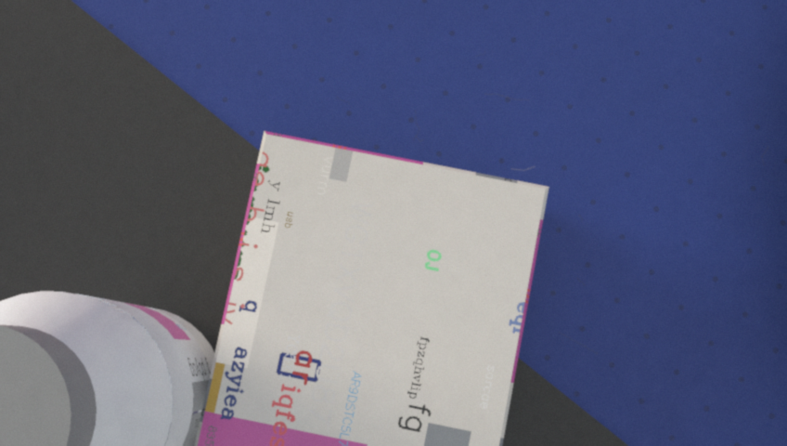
What's the depth to the surface at (80,157)? I need it in cm.
Approximately 25.4 cm
What's the distance from my viewpoint to the surface at (525,254)? I need it in cm.
Approximately 22.2 cm
What's the z-distance of the surface at (303,142) from the camera? I need it in cm.
Approximately 22.5 cm
What's the distance from my viewpoint to the surface at (181,210)? I need it in cm.
Approximately 25.2 cm
Between the surface at (373,143) and the surface at (497,248), what's the distance? I need it in cm.
Approximately 5.2 cm
Camera distance of the surface at (373,143)? I need it in cm.
Approximately 25.5 cm
